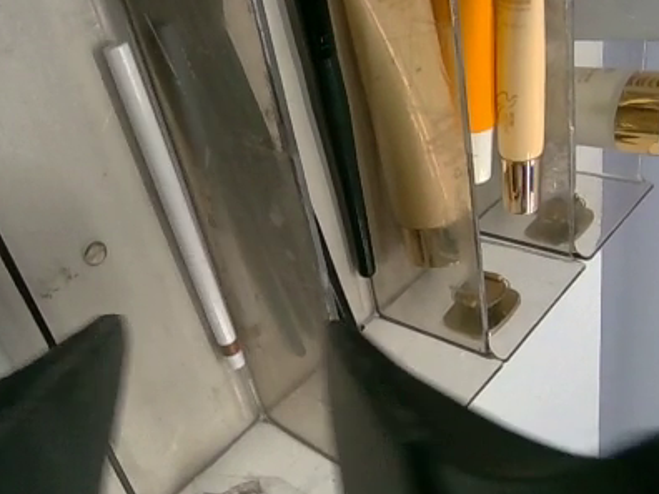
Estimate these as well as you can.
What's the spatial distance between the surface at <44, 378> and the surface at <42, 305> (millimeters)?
~98 millimeters
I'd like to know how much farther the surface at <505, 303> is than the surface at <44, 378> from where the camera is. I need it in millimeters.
~218 millimeters
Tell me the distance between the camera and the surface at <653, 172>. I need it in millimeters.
~514 millimeters
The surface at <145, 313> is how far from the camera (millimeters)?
~216 millimeters
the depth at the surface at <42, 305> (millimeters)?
~186 millimeters
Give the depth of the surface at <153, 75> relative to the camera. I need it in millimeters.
~194 millimeters
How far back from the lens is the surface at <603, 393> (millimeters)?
~646 millimeters
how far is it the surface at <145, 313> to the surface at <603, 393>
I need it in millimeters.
~548 millimeters
